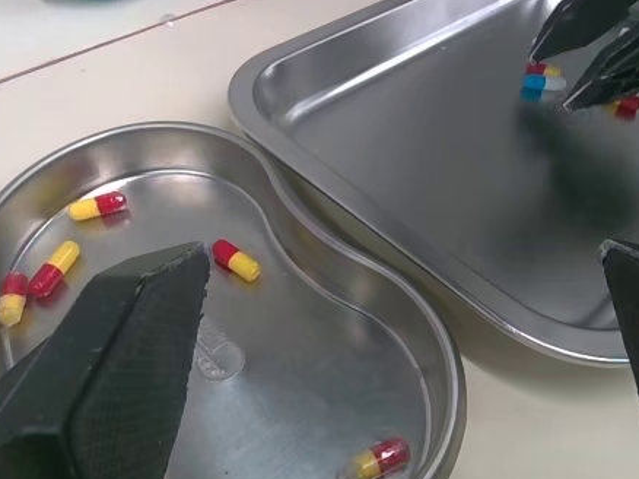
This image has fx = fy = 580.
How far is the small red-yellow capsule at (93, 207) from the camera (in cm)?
21.0
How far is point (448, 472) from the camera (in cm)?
14.4
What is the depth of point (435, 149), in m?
0.264
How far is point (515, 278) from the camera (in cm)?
21.1
